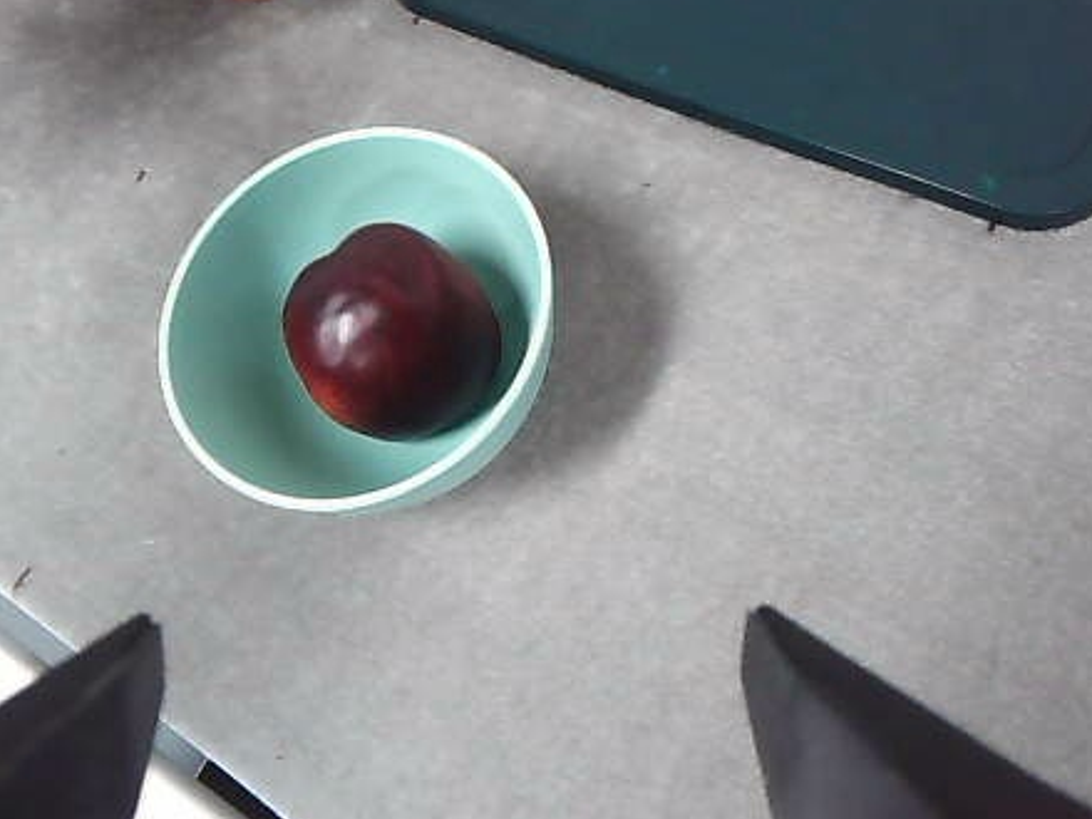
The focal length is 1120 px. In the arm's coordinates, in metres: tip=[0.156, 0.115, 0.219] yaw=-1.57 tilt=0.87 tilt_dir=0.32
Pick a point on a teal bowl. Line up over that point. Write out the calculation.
Teal bowl: at (241, 408)
Spot straight below the gripper: (711, 807)
Offset right in the image ~ -0.123 m
Offset up in the image ~ 0.109 m
Image right, in the arm's axes = (cos(yaw), sin(yaw)) = (cos(-1.57), sin(-1.57)) = (0.001, -1.000)
Image up, in the arm's axes = (-sin(yaw), cos(yaw)) = (1.000, 0.001)
Move = offset right * image right + offset up * image up = -0.123 * (0.001, -1.000) + 0.109 * (1.000, 0.001) = (0.109, 0.123) m
New position = tip + move = (0.156, 0.115) + (0.109, 0.123) = (0.265, 0.238) m
Distance to move = sqrt(0.109**2 + 0.123**2) = 0.164 m
Lined up before the move (within 0.02 m)? 0.164 >= 0.02, so no
